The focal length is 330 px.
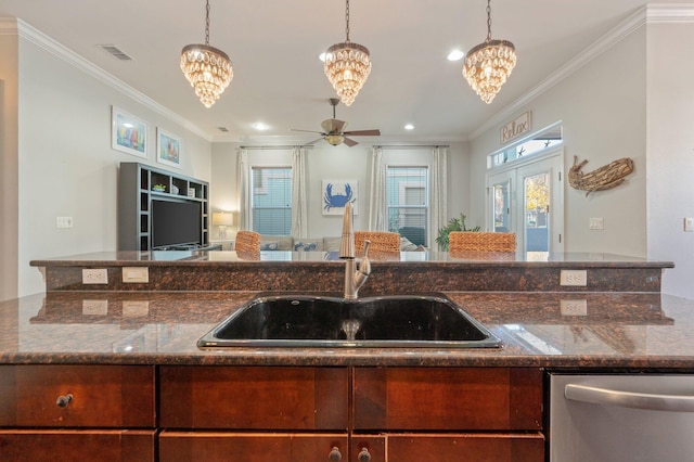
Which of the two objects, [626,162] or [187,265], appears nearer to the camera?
[187,265]

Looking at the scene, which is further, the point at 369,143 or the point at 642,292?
the point at 369,143

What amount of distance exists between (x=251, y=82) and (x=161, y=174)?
72.1 inches

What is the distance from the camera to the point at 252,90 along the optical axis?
4141 millimetres

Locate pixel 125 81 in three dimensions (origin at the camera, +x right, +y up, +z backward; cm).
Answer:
(-269, 181, -395)

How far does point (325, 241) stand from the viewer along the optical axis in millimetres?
6215

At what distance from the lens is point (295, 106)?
4.70 m

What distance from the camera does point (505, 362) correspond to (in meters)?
0.72

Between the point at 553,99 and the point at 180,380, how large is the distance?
178 inches

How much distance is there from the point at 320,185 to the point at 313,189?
5.7 inches

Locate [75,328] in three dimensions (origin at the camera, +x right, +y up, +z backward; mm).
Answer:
(-755, -270, -906)

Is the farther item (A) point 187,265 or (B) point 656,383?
(A) point 187,265

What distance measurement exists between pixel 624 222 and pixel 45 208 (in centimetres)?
528

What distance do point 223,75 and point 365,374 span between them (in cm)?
191

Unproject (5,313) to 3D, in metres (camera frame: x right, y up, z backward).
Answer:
(-1.09, -0.26, -1.04)

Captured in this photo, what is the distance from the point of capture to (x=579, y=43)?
121 inches

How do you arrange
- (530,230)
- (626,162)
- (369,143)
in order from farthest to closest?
(369,143), (530,230), (626,162)

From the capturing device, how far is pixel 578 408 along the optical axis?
2.38 ft

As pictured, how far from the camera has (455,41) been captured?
3037 mm

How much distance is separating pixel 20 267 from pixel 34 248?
0.67 feet

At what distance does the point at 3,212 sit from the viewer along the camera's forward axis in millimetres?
2857

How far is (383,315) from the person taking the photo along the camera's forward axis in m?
1.28

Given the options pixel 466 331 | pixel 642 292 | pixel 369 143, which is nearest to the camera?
pixel 466 331
